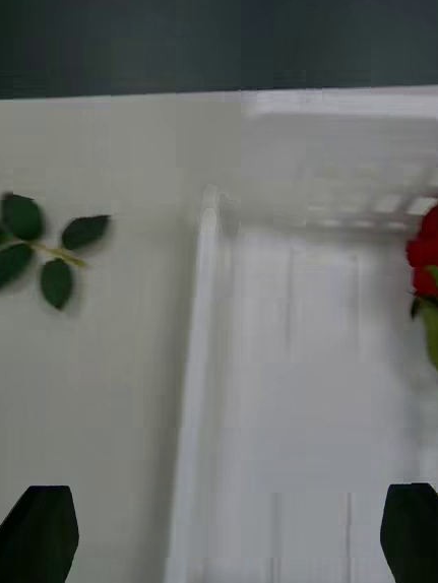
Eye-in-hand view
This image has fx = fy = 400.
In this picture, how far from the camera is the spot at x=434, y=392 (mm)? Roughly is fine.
283
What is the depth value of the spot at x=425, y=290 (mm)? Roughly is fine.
269
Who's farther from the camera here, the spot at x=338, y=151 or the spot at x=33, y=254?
spot at x=33, y=254
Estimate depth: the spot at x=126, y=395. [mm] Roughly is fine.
310
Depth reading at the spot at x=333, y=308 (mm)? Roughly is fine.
304
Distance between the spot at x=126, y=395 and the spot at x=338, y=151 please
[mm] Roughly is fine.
231
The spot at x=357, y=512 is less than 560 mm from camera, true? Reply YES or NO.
YES.
